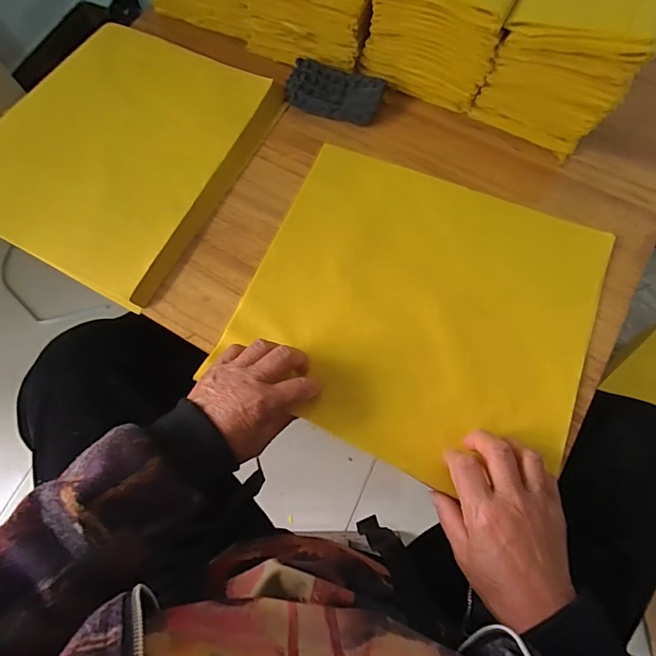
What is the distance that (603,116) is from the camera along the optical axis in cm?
41.9

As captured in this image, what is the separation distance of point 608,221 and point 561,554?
32.3 centimetres

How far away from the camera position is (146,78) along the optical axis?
1.637 ft

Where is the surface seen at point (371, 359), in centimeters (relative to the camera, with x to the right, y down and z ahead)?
(4.1, 3.0, 39.6)

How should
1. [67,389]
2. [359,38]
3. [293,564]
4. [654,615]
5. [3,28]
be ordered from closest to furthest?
[293,564] < [67,389] < [359,38] < [654,615] < [3,28]

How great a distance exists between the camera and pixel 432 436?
371mm

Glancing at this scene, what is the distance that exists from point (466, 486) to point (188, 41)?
0.594 m

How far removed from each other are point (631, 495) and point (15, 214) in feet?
2.179

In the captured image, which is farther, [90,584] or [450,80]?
[450,80]

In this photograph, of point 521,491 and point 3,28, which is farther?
point 3,28

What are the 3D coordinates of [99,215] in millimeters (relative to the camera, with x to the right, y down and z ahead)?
(-235, -116, 440)

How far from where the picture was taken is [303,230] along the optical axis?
444 millimetres

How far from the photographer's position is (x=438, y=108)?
0.491 meters

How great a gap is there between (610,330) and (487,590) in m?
0.259

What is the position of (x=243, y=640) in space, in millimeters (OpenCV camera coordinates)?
(-45, 167, 228)

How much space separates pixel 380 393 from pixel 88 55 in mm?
526

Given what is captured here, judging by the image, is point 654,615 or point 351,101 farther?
point 654,615

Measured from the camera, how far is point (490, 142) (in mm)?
477

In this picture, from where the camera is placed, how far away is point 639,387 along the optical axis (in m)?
0.725

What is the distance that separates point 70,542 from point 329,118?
0.457 metres

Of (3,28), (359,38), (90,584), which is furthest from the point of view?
(3,28)

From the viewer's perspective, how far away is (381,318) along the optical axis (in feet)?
1.339

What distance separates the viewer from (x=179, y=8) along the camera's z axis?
0.538 m
